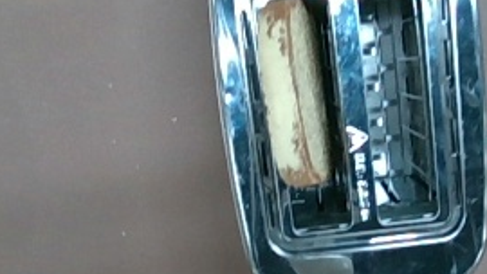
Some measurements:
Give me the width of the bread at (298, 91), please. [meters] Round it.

About 0.04 m, judging by the image.

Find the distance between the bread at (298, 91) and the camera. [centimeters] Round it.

41 cm or so.

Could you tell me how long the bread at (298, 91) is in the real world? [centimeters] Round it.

Looks like 11 cm.

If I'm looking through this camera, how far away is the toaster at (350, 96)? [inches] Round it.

16 in.

